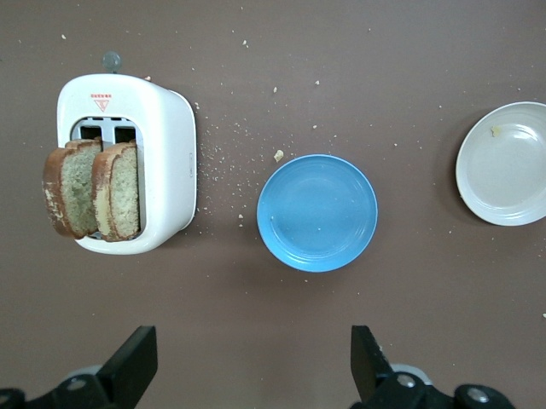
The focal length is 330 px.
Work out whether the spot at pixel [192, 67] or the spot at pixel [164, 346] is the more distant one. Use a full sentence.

Measured from the camera, the farther of the spot at pixel [192, 67] and the spot at pixel [164, 346] is the spot at pixel [164, 346].

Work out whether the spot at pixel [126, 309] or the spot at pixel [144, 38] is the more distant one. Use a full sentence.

Measured from the camera, the farther of the spot at pixel [126, 309] and the spot at pixel [144, 38] is the spot at pixel [126, 309].

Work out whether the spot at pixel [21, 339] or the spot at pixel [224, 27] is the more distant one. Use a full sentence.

Measured from the camera, the farther of the spot at pixel [21, 339] and the spot at pixel [224, 27] is the spot at pixel [21, 339].

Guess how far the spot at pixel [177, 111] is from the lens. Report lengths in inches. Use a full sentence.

The distance from the camera to the spot at pixel [177, 111] is 17.9 inches.

